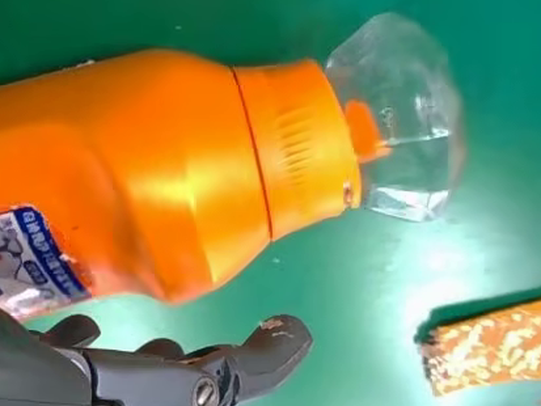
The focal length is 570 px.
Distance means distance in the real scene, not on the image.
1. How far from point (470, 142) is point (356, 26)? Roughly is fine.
Approximately 8 centimeters.
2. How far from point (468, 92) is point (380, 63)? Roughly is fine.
Approximately 6 centimeters.
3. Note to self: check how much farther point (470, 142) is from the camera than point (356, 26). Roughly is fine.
Approximately 5 centimeters.
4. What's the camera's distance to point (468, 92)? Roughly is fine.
Approximately 23 centimeters.
